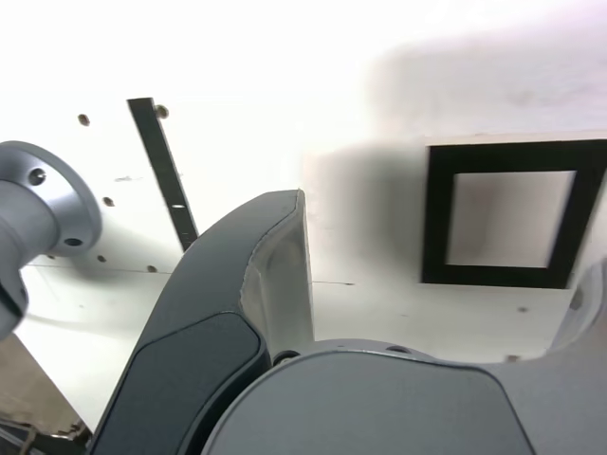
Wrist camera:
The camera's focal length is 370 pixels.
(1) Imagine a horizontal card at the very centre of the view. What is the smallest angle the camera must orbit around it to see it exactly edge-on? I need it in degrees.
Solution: 54 degrees.
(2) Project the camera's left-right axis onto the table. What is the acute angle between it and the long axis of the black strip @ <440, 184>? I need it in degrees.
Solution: 82 degrees.
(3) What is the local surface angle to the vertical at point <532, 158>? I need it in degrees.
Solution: 90 degrees.
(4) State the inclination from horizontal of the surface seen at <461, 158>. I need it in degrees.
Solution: 1 degree.
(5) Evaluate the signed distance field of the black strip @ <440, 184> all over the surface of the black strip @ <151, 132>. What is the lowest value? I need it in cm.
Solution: 17 cm.
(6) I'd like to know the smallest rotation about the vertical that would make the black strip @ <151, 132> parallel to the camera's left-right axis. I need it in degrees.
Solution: 82 degrees.
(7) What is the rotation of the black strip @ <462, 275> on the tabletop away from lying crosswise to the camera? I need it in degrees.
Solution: 7 degrees.
